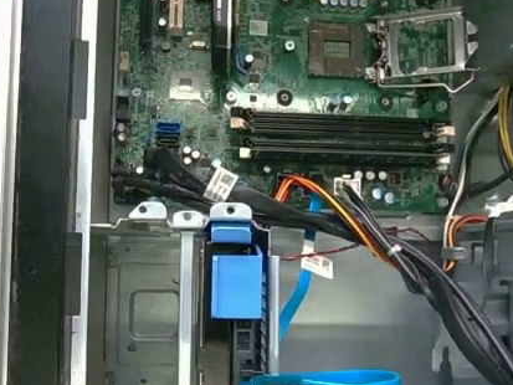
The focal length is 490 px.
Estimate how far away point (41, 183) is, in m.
0.183
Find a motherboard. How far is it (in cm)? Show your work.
Position in the image: (286, 41)
Opposite edges: (117, 52), (460, 65)
Size in pixels = √((460 - 117)² + (65 - 52)²) = 343 px
True size ≈ 24.2 cm
Distance from the camera = focal length · true size / size in pixels = 490 · 24.2 / 343 = 34.6 cm
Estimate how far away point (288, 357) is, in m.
0.363
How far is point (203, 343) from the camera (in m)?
0.208
